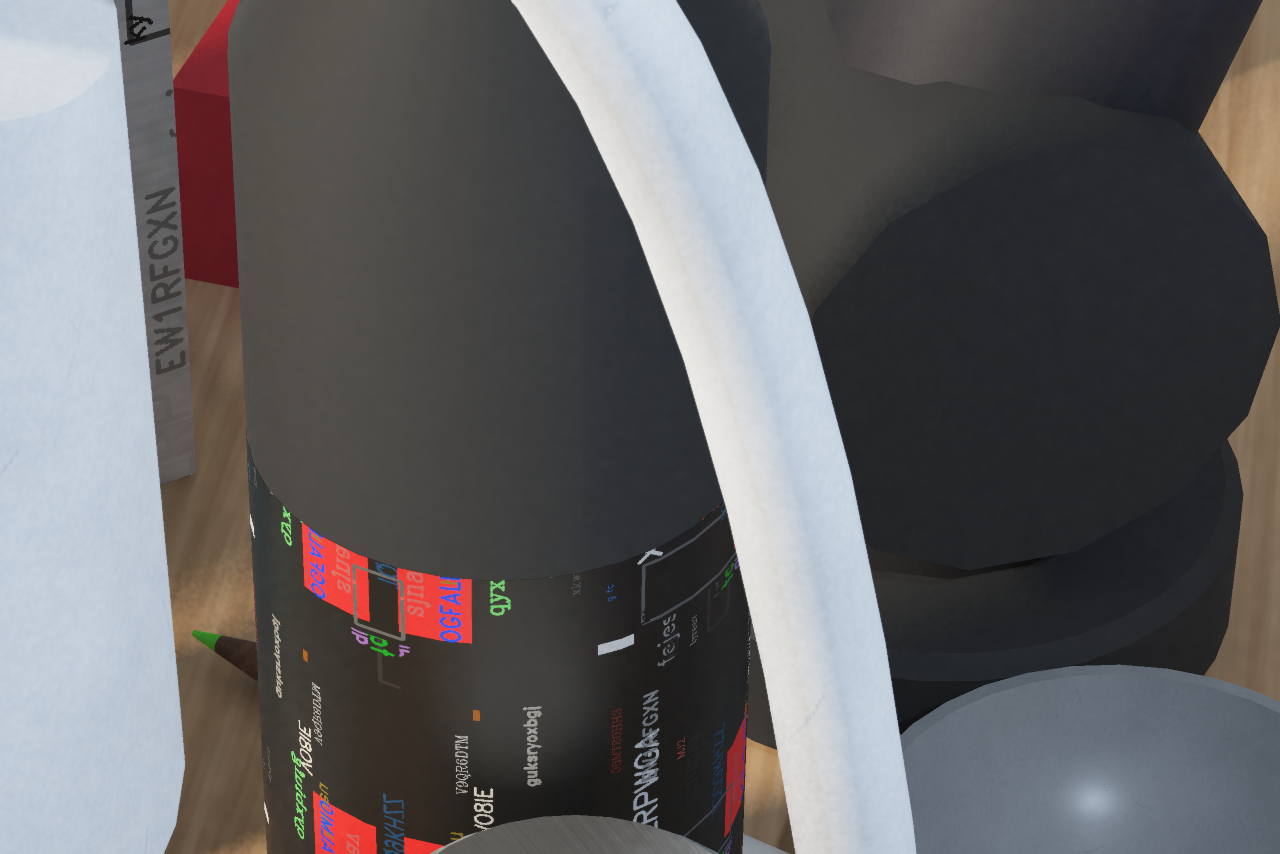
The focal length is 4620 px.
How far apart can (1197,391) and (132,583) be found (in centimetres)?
49.2

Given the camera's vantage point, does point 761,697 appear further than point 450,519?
Yes

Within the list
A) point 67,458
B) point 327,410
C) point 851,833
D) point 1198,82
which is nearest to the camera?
point 67,458

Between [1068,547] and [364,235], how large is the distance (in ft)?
0.819

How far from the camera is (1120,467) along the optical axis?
922 millimetres

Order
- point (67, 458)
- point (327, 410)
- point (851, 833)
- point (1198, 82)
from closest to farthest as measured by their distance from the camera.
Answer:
point (67, 458) → point (851, 833) → point (327, 410) → point (1198, 82)

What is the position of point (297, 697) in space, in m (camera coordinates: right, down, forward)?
(-0.059, 0.047, 0.800)

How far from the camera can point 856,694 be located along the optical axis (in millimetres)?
452

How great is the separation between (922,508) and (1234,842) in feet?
0.305

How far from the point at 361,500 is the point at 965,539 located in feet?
0.649

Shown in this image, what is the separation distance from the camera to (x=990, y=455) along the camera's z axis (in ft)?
2.988

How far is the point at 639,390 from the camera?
2.447 ft

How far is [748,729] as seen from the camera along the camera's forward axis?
0.957 meters

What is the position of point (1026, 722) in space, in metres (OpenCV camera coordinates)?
(0.078, 0.059, 0.930)

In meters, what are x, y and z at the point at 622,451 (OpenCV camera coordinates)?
(-0.003, 0.004, 0.752)

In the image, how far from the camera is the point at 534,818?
78.2cm

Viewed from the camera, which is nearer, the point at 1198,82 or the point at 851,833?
the point at 851,833

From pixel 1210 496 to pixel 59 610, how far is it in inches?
22.17

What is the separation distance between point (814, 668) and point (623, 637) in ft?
1.076

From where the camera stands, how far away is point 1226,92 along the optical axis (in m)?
1.157

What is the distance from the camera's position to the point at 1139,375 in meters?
0.909

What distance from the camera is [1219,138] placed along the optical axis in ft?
3.743
